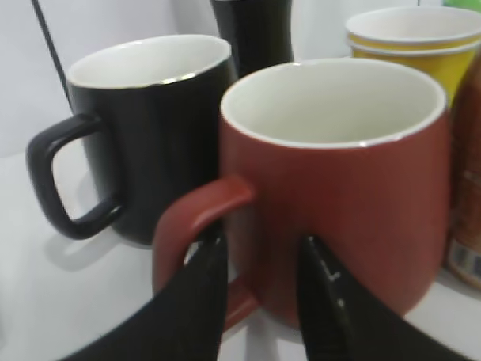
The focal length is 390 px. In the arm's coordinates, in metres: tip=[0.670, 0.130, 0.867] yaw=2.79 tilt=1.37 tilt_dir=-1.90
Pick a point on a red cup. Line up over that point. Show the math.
Red cup: at (340, 195)
Going straight down, the gripper lands at: (271, 352)
Gap right in the image ≈ 0.025 m
Gap up in the image ≈ 0.004 m
Image right, in the arm's axes = (cos(yaw), sin(yaw)) = (cos(2.79), sin(2.79)) = (-0.939, 0.344)
Image up, in the arm's axes = (-sin(yaw), cos(yaw)) = (-0.344, -0.939)
Move = gap right × image right + gap up × image up = 0.025 × (-0.939, 0.344) + 0.004 × (-0.344, -0.939) = (-0.025, 0.005) m
Target = tip + move = (0.670, 0.130) + (-0.025, 0.005) = (0.645, 0.135) m
Length of the move = √((-0.025)² + 0.005²) = 0.025 m
Already lined up (within 0.02 m)? 0.025 ≥ 0.02, so no
